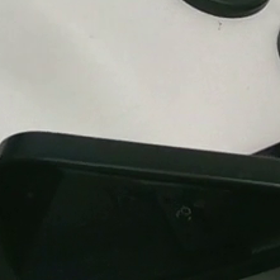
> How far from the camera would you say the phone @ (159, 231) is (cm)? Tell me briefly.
Seen from the camera, the phone @ (159, 231) lies at a depth of 11.8 cm.
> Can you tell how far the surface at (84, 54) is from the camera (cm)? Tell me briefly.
The range from the camera to the surface at (84, 54) is 45.4 cm.
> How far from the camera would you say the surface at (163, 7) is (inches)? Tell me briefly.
The range from the camera to the surface at (163, 7) is 19.6 in.
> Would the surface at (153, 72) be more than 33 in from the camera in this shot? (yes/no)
no
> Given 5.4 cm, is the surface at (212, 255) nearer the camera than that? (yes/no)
no
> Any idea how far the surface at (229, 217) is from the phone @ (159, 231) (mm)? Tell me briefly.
The straight-line distance between the surface at (229, 217) and the phone @ (159, 231) is 15 mm.
